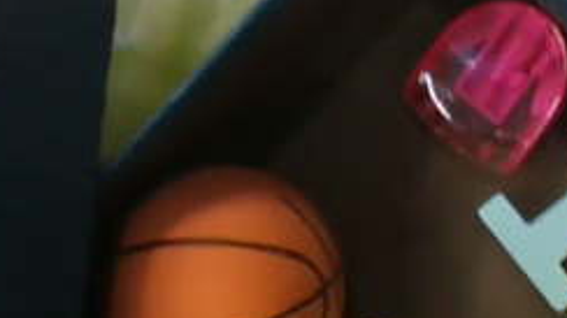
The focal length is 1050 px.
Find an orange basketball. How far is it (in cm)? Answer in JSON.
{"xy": [226, 295], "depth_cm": 23.4}
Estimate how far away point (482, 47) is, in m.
0.27
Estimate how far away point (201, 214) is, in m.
0.24
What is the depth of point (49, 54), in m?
0.21
